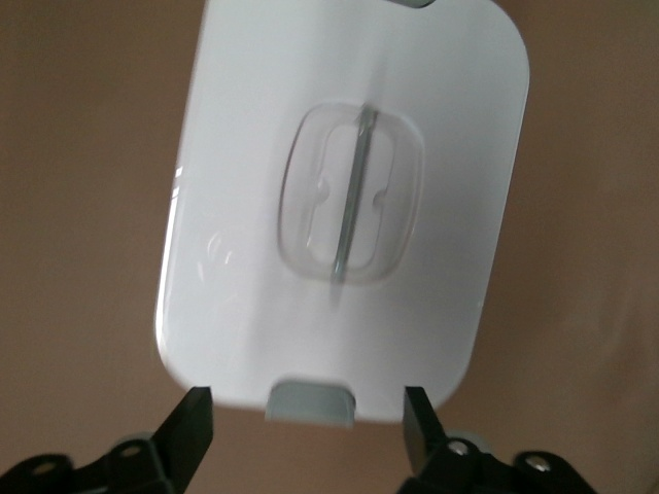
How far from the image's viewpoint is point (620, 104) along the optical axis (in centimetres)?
41.7

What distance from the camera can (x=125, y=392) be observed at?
367 millimetres

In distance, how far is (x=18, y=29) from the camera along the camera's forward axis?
0.32 metres

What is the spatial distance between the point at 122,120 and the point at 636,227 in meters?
0.53

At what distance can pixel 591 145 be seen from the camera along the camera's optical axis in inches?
16.44

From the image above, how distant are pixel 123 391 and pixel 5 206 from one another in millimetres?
191

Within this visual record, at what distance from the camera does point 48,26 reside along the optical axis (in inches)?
12.72

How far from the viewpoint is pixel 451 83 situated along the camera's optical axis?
290mm

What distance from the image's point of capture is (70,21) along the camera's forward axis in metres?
0.32

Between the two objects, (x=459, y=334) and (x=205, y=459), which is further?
(x=205, y=459)

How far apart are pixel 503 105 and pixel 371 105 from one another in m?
0.10

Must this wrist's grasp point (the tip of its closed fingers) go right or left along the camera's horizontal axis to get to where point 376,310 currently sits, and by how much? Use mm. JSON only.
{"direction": "right", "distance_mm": 43}

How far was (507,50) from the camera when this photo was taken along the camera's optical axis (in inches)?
11.60

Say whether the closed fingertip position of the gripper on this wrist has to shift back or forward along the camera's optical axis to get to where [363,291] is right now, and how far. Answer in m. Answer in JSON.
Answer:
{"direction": "forward", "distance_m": 0.136}

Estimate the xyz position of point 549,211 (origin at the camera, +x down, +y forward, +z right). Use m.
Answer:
(-0.042, 0.419, 0.229)

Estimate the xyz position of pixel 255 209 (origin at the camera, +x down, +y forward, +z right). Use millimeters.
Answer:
(-30, 283, -54)

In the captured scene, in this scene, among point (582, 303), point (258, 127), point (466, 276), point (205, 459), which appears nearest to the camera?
point (258, 127)

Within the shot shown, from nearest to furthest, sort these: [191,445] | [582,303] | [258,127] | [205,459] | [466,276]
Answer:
[191,445]
[258,127]
[466,276]
[205,459]
[582,303]

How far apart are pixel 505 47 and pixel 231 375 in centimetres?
31.6

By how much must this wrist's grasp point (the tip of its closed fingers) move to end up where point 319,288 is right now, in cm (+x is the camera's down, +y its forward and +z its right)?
(-3.5, 13.1, 0.1)

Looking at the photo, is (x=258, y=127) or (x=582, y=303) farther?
(x=582, y=303)

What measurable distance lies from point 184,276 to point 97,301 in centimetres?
13.0

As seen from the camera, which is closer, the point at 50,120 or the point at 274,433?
the point at 50,120

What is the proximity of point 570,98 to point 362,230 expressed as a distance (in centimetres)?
28.5

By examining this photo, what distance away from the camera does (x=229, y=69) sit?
27.3 centimetres

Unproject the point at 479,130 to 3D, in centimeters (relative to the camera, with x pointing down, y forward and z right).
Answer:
(-9.0, 29.6, 10.9)

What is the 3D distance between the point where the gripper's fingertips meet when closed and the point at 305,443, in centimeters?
27.6
